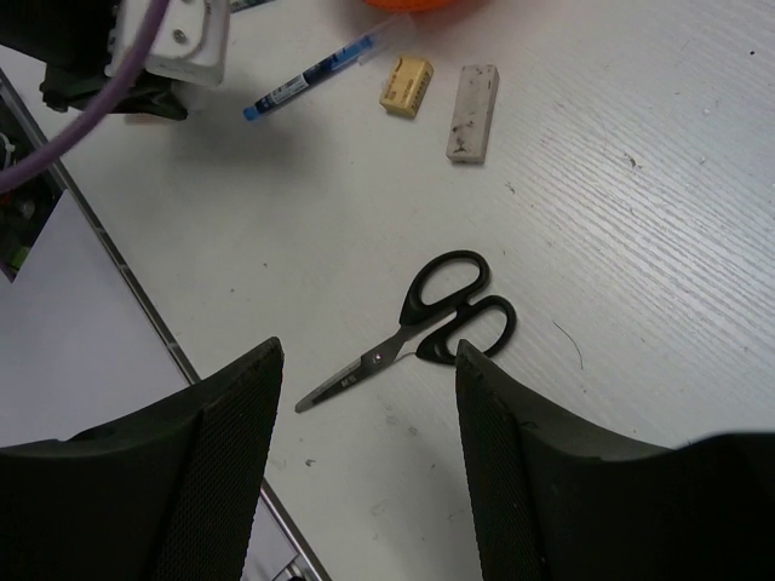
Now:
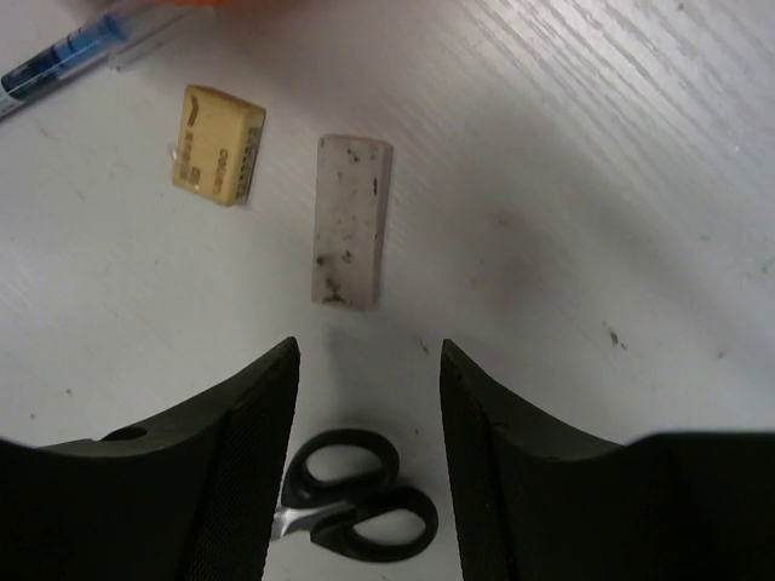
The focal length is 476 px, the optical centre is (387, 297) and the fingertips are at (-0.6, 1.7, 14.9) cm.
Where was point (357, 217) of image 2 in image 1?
[478, 102]
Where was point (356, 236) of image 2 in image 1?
[476, 112]
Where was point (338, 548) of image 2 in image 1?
[437, 359]
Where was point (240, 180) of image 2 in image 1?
[415, 98]
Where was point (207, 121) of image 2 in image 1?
[405, 67]
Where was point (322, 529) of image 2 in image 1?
[426, 345]
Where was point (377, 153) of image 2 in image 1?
[491, 68]
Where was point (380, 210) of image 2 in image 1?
[491, 97]
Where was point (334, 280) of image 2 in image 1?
[461, 139]
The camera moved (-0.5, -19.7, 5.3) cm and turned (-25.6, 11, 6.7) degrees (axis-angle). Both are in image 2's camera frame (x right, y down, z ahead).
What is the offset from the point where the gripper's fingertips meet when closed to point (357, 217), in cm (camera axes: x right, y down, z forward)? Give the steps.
Same point in image 1: (478, 102)
Lens distortion: small
Without the rotation = (478, 102) rotated by (25.6, -11, -6.7) degrees = (353, -230)
Parallax in y = -230 - 217 = -447 px
Pixels from centre = -230 - 297 = -527 px
Depth = (focal length · move down - pixels from centre · move ahead) / parallax = (476 · (-19.7) - (-527) · 5.3) / (-447) = (-9377.2 - (-2793.1)) / (-447) = -6584.1 / (-447) = 14.7 cm
Right of the camera = (x - centre x) · depth / focal length = (357 - 387) · 14.7 / 476 = -0.9 cm
Down from the camera = (y - centre y) · depth / focal length = (217 - 297) · 14.7 / 476 = -2.5 cm
From the fingertips = (right, down, depth) - fingertips = (-0.9, -2.5, 14.7) - (-0.6, 1.7, 14.9) = (-0.3, -4.2, -0.2) cm
Between the fingers? no
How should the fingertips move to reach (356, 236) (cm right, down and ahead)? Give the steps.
Same point in image 1: (476, 112)
Lens distortion: small
Without the rotation = (476, 112) rotated by (25.6, -11, -6.7) degrees = (352, -212)
Parallax in y = -212 - 236 = -448 px
Pixels from centre = -212 - 297 = -509 px
Depth = (focal length · move down - pixels from centre · move ahead) / parallax = (476 · (-19.7) - (-509) · 5.3) / (-448) = (-9377.2 - (-2697.7)) / (-448) = -6679.5 / (-448) = 14.9 cm
Right of the camera = (x - centre x) · depth / focal length = (356 - 387) · 14.9 / 476 = -1.0 cm
Down from the camera = (y - centre y) · depth / focal length = (236 - 297) · 14.9 / 476 = -1.9 cm
From the fingertips = (right, down, depth) - fingertips = (-1.0, -1.9, 14.9) - (-0.6, 1.7, 14.9) = (-0.4, -3.6, 0.0) cm
Between the fingers? no
